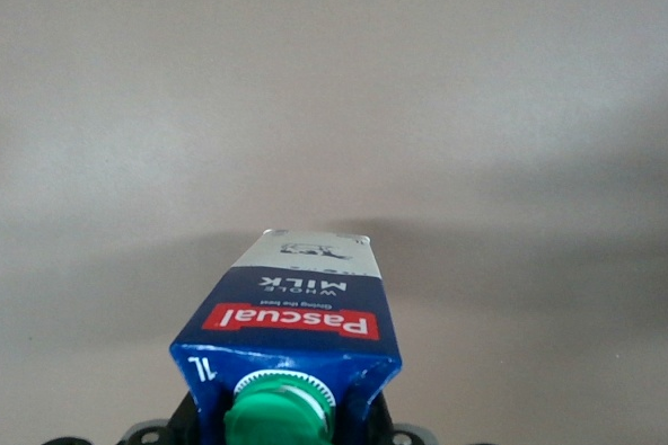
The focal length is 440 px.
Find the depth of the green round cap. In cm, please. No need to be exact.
approx. 12 centimetres

